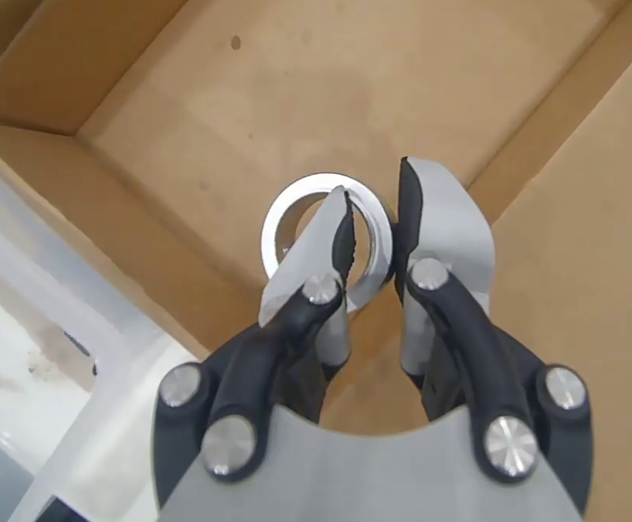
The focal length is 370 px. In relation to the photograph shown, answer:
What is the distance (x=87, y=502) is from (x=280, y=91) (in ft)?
0.966

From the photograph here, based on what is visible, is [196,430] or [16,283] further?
[16,283]

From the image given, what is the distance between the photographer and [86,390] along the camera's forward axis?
0.265m

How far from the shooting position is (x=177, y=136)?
0.225 m

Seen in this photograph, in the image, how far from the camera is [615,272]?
15.9cm

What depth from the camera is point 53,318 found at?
5.83 inches

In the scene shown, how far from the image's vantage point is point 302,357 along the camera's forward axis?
0.087 metres

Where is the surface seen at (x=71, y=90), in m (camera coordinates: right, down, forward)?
(-0.134, -0.092, 0.205)

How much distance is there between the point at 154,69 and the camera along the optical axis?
0.718 ft

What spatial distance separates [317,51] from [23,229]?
0.211m

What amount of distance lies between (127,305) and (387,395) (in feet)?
0.554

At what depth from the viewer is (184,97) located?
8.65 inches

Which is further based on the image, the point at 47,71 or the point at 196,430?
the point at 47,71

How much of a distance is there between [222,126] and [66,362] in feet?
0.585

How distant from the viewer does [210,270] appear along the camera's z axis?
0.234 meters

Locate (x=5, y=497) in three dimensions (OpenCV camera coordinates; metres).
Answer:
(-0.207, 0.157, 0.283)

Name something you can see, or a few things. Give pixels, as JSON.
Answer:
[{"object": "metal ring", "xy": [273, 231]}]

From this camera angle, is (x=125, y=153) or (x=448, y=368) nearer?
(x=448, y=368)
